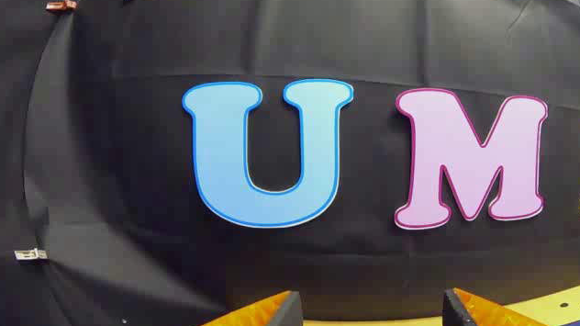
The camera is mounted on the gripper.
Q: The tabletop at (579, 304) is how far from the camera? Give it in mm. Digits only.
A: 421
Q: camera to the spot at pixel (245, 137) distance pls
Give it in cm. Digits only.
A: 51.6
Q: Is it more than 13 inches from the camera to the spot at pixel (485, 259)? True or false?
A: true
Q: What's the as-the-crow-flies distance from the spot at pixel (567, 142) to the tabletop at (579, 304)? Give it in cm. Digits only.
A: 55.5
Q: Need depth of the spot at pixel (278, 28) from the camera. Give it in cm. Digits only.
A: 51.2
